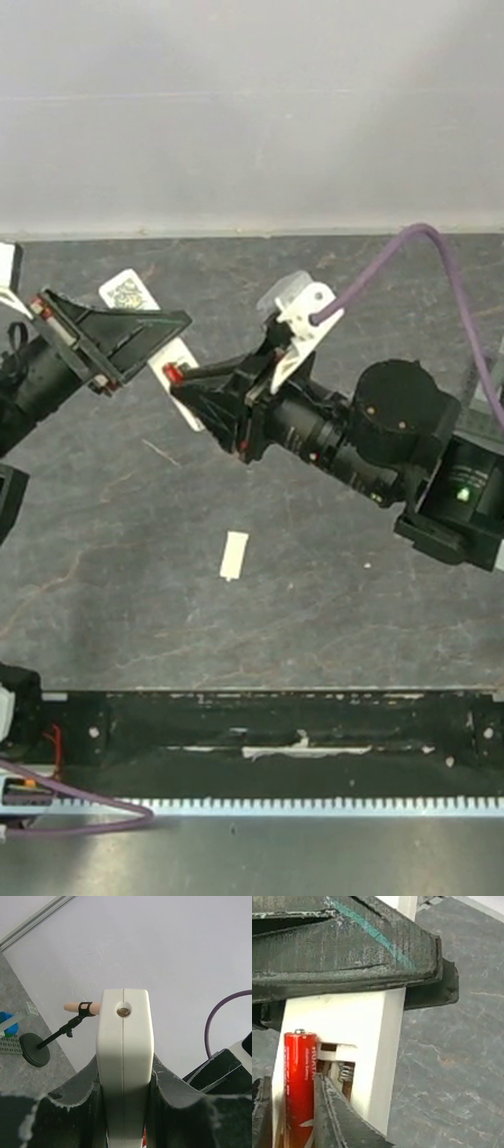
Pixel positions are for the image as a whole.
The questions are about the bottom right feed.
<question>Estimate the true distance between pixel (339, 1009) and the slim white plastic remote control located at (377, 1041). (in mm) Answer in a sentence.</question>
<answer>The vector from pixel (339, 1009) to the slim white plastic remote control located at (377, 1041) has a length of 17mm.</answer>
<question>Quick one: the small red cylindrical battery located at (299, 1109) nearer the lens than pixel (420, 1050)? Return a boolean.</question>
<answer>True</answer>
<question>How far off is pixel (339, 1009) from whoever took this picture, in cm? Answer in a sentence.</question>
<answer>Pixel (339, 1009) has a depth from the camera of 15.4cm.</answer>
